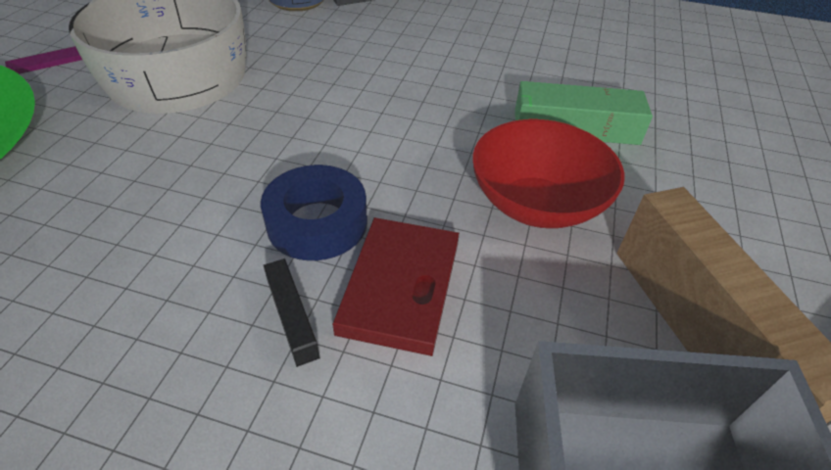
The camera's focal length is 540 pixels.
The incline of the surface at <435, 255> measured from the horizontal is 0 degrees.
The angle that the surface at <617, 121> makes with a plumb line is 0 degrees.
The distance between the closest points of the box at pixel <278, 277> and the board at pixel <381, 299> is 0.4 in.
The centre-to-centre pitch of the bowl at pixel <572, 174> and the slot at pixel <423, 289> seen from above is 3.9 in.
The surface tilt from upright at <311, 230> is 90 degrees.
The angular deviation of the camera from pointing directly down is 43 degrees.
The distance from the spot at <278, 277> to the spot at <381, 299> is 2.0 in.
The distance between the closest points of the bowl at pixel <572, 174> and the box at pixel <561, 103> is 1.1 in.
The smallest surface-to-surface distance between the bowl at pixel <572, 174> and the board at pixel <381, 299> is 0.9 in.
